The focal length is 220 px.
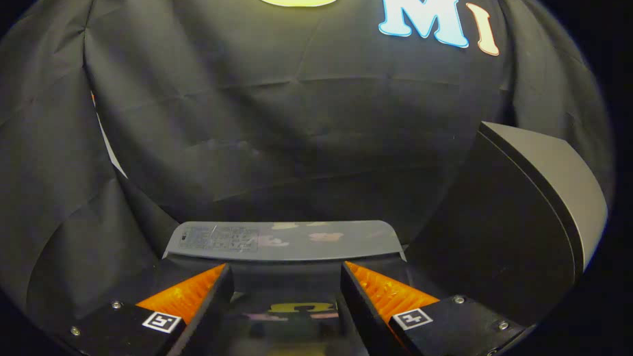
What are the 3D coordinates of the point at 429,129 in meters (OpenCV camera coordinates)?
(0.427, -0.202, 0.748)

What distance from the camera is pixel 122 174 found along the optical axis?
476 millimetres

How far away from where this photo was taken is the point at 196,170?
1.978ft

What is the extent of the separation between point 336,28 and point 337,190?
623 millimetres

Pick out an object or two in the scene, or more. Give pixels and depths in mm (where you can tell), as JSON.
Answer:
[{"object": "washing machine lid", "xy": [288, 339]}, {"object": "grey raised back panel", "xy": [284, 239], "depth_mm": 325}]

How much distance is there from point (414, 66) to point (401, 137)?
0.297 m

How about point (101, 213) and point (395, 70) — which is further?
point (395, 70)

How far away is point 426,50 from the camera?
1.903 feet

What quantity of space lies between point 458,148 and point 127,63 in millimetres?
1201

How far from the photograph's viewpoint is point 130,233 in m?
0.488

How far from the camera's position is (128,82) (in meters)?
0.377

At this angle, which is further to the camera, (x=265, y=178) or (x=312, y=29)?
(x=265, y=178)

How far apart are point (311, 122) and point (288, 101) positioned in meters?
0.101

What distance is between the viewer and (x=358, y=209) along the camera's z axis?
877 millimetres

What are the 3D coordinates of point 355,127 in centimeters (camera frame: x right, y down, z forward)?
(12.7, -18.3, 69.5)

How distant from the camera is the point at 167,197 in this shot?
608mm

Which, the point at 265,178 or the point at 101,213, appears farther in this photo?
the point at 265,178

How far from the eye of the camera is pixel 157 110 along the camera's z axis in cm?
46.6
